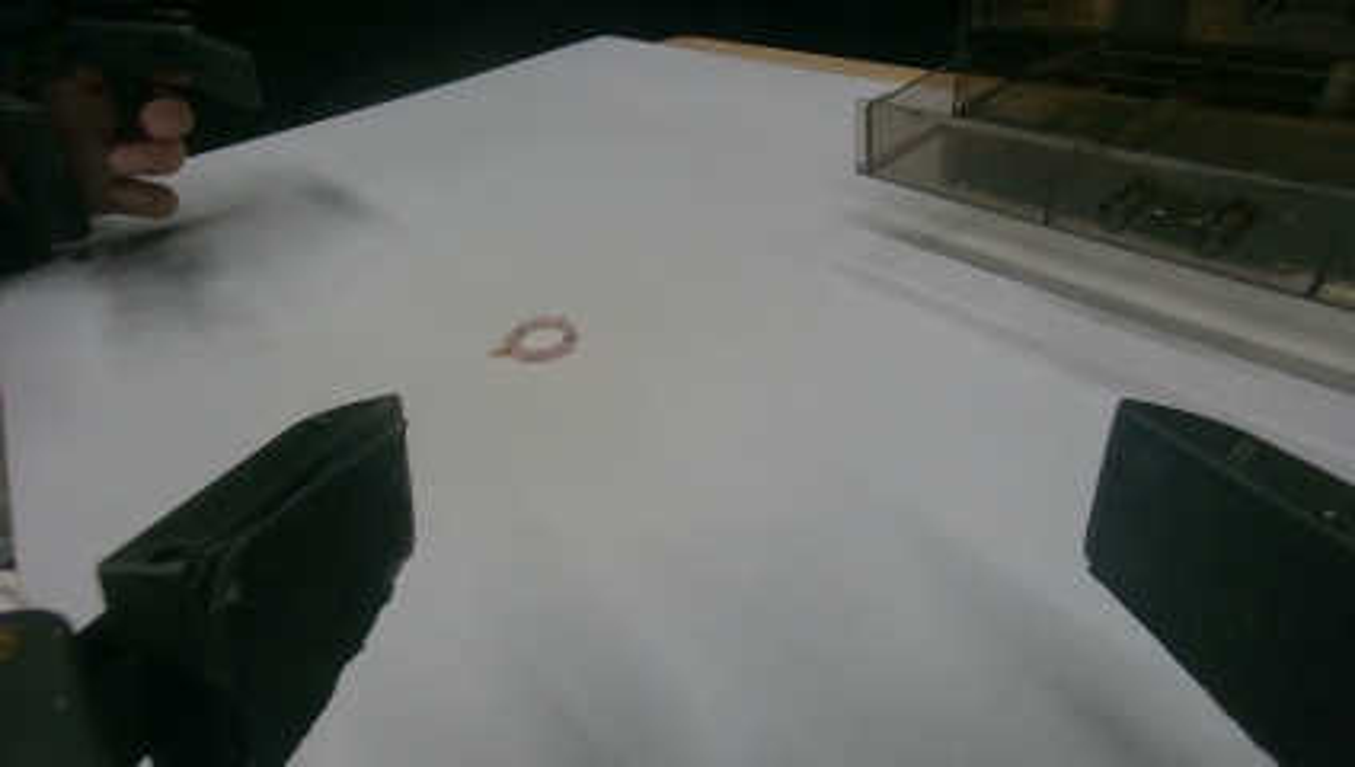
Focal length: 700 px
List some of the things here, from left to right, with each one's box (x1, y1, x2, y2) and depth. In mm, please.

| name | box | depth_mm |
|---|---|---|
| pink beaded bracelet | [489, 313, 578, 361] | 264 |
| transparent plastic box | [860, 0, 1355, 310] | 242 |

